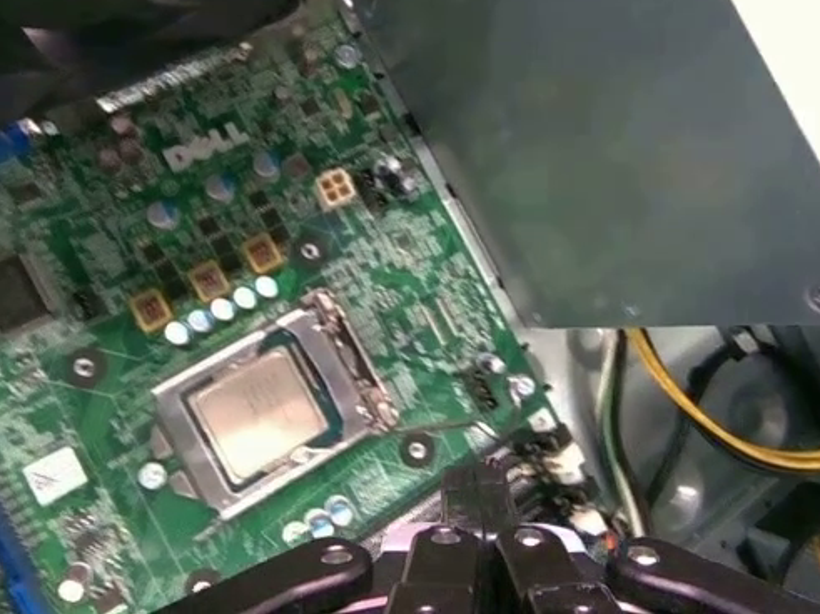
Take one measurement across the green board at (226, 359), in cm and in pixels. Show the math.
Physical size: about 14.1 cm
Edge pixels: (106, 120), (305, 517)
Size in pixels = sqrt((305 - 106)^2 + (517 - 120)^2) = 444 px
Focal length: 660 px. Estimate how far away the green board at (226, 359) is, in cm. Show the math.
Depth = focal length * physical size / size in pixels = 660 * 14.1 / 444 = 21.0 cm
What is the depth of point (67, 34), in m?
0.158
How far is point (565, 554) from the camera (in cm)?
9.6
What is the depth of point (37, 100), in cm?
15.6
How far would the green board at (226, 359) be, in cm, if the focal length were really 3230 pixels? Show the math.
Depth = focal length * physical size / size in pixels = 3230 * 14.1 / 444 = 102.6 cm
